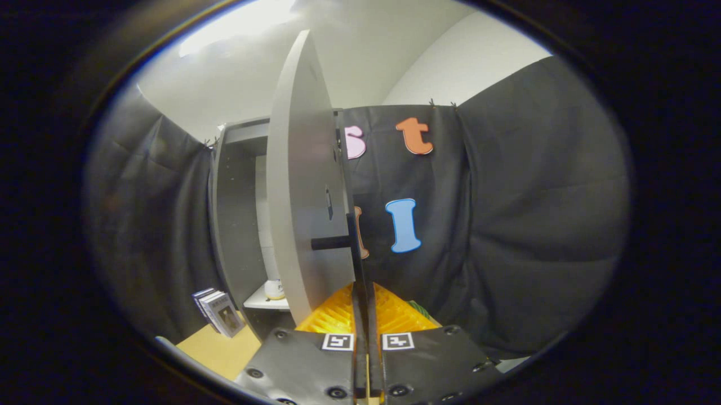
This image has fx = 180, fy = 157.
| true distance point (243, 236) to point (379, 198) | 0.635 m |
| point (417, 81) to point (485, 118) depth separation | 0.539 m |
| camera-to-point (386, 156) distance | 0.898 m |
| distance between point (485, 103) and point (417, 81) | 0.922 m |
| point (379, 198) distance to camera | 0.896 m |
